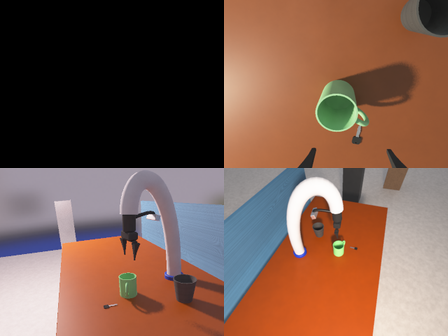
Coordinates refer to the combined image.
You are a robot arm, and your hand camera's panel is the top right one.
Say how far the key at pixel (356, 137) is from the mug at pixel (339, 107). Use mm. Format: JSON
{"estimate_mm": 92}

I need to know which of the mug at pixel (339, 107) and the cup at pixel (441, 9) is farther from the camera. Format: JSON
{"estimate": "mug"}

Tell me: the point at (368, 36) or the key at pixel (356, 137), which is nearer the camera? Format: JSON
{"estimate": "point at (368, 36)"}

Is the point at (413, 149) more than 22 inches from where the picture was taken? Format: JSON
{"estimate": false}

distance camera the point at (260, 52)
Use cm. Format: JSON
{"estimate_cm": 30.2}

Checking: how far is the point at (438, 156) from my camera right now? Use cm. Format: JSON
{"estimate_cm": 35.7}

